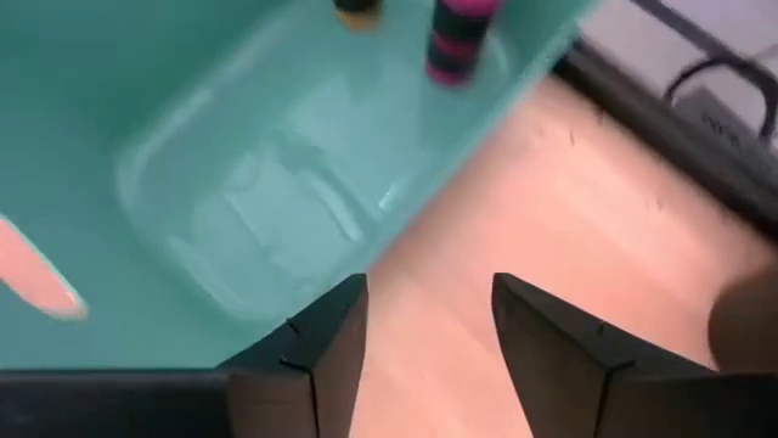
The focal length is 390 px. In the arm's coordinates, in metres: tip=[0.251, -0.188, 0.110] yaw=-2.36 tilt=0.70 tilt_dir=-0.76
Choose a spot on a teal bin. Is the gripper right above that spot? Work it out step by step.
Teal bin: at (236, 138)
Where the gripper would land: (415, 322)
Error right in the image ~ -0.109 m
Error up in the image ~ 0.110 m
Image right, in the arm's axes = (cos(yaw), sin(yaw)) = (cos(-2.36), sin(-2.36)) = (-0.710, -0.704)
Image up, in the arm's axes = (-sin(yaw), cos(yaw)) = (0.704, -0.710)
Move = error right * image right + error up * image up = -0.109 * (-0.710, -0.704) + 0.110 * (0.704, -0.710) = (0.155, -0.001) m
Target = tip + move = (0.251, -0.188) + (0.155, -0.001) = (0.406, -0.189) m
Length of the move = sqrt(0.155**2 + (-0.001)**2) = 0.155 m
Lined up (within 0.02 m)? 0.155 >= 0.02, so no
